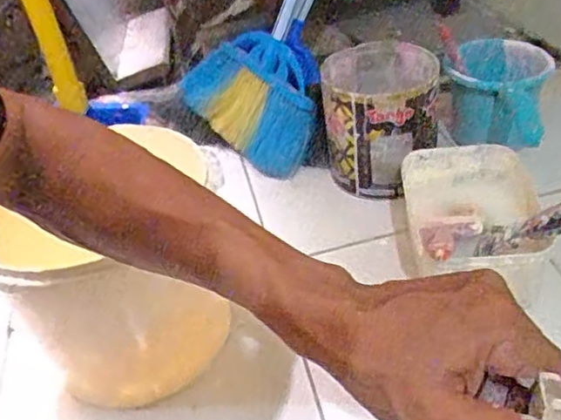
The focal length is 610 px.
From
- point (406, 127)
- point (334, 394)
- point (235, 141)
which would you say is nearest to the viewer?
point (334, 394)

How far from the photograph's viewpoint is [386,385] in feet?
0.888

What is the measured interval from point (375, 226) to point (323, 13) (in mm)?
558

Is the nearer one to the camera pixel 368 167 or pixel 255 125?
pixel 368 167

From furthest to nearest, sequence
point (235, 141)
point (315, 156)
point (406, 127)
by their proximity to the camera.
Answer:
point (235, 141), point (315, 156), point (406, 127)

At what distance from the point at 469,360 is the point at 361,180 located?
0.525m

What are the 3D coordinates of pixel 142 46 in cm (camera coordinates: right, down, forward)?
(-24.2, -28.9, 110.0)

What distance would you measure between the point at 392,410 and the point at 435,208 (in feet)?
1.653

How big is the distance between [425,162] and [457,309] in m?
0.466

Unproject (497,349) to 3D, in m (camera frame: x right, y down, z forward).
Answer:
(0.093, 0.060, 0.257)

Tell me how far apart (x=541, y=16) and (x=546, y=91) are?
140 mm

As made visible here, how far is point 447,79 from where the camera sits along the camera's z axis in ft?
2.595

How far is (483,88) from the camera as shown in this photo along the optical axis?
0.769m

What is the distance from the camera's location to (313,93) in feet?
2.660

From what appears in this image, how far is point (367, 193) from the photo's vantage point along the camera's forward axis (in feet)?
2.574

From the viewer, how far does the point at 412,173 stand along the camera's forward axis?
727 millimetres

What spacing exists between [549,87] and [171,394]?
2.437 feet

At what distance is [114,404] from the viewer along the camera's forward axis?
586 millimetres

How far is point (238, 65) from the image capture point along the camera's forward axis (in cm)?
91.0

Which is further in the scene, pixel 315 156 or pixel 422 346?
pixel 315 156

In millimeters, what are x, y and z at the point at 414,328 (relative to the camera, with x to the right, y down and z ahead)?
(60, 53, 273)

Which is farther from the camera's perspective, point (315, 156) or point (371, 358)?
point (315, 156)

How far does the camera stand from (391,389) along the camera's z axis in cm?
26.9
